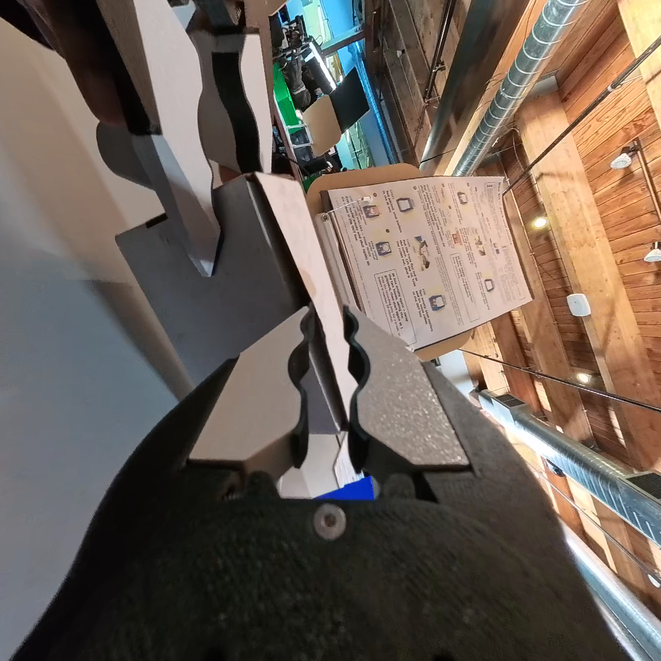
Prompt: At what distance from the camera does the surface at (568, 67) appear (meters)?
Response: around 2.723 m

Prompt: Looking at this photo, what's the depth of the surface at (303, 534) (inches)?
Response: around 1.9 in

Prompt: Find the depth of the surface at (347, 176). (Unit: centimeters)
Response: around 45.5 cm

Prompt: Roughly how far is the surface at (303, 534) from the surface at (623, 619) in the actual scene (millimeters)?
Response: around 6450 mm

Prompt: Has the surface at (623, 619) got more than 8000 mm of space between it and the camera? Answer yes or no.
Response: no

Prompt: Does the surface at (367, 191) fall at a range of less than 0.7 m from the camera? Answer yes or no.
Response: yes

